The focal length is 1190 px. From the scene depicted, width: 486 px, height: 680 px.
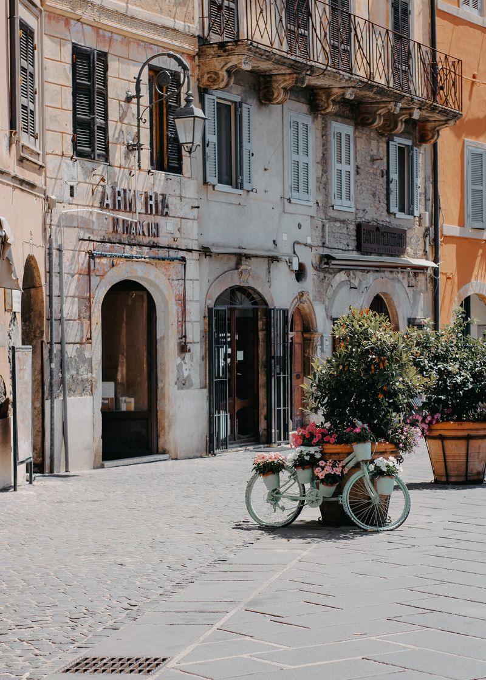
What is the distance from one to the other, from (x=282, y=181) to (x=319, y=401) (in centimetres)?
976

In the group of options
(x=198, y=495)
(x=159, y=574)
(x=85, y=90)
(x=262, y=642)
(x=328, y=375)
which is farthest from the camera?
(x=85, y=90)

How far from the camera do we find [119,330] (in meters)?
17.2

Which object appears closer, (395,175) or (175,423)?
(175,423)

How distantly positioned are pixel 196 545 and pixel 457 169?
61.1 feet

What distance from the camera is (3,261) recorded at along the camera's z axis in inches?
498

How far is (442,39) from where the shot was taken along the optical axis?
1012 inches

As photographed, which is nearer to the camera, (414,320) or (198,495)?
(198,495)

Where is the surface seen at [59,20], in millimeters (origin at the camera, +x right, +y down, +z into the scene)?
(-2376, -4141, 15453)

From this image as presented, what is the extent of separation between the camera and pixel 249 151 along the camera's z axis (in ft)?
62.5

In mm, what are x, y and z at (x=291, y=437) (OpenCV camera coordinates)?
(418, 844, 10312)

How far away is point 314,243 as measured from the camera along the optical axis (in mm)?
20953

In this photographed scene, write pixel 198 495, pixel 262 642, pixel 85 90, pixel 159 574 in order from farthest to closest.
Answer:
1. pixel 85 90
2. pixel 198 495
3. pixel 159 574
4. pixel 262 642

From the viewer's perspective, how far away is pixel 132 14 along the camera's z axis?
658 inches

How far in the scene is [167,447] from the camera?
56.8ft

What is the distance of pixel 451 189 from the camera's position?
26.1m

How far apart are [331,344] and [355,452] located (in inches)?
458

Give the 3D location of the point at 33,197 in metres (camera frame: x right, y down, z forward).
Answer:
(-2.56, -1.74, 14.55)

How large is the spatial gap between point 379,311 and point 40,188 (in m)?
10.2

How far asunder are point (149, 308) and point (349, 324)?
6851mm

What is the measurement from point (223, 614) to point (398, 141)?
1834cm

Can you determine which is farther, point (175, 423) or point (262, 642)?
point (175, 423)

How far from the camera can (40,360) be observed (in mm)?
15031
